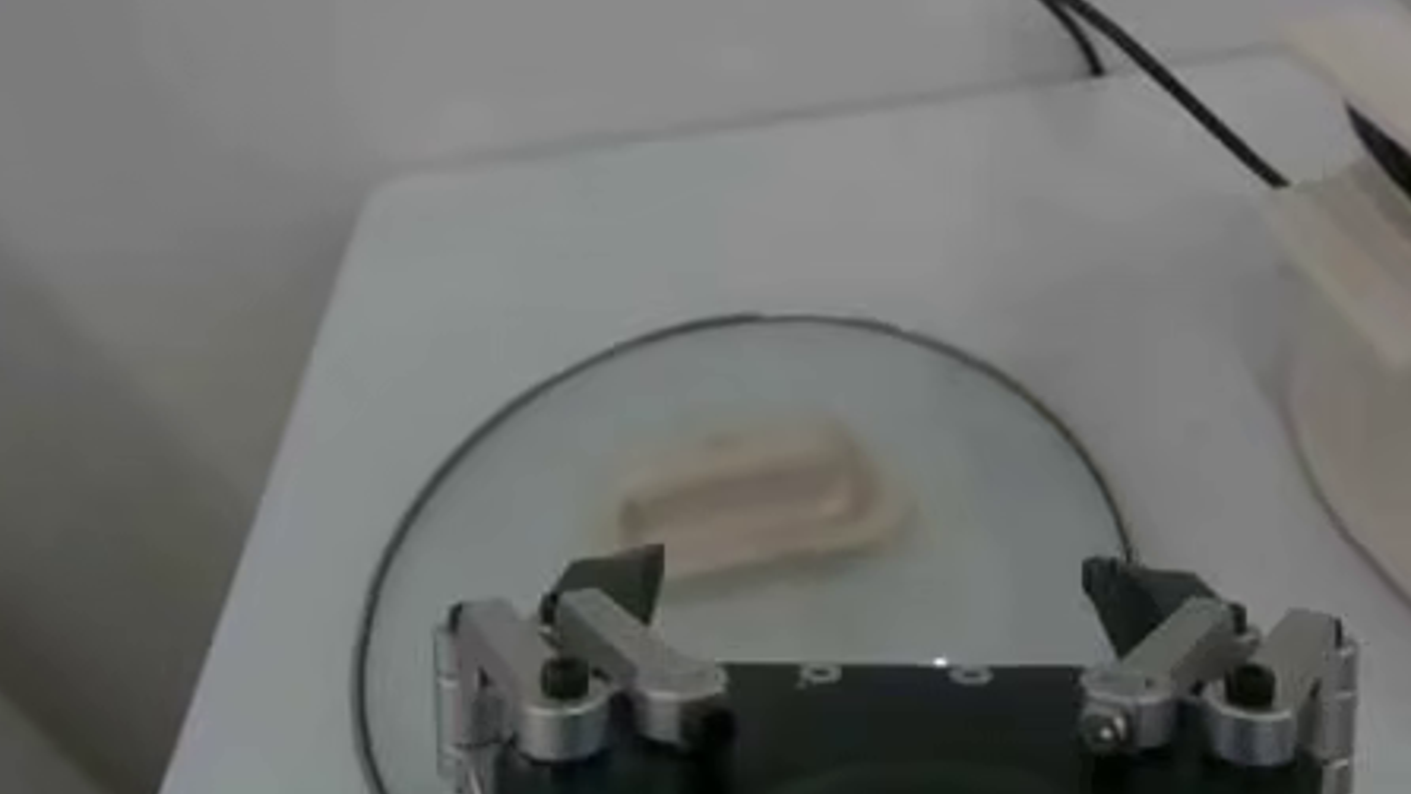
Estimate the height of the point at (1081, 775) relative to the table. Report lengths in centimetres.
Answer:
It's 18.8 centimetres up.
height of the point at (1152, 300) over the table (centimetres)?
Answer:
It's 0.0 centimetres up.
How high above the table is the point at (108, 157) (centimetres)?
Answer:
Its height is 4.4 centimetres.
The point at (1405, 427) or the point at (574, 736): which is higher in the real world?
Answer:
It's the point at (574, 736).
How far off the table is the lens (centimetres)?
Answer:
It's 30.1 centimetres up.
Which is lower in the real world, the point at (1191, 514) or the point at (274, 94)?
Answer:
It's the point at (1191, 514).
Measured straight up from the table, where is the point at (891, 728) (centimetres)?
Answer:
It's 18.6 centimetres up.
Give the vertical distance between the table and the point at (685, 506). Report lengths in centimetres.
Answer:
It's 4.0 centimetres up.
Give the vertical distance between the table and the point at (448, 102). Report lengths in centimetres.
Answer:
Its height is 4.4 centimetres.
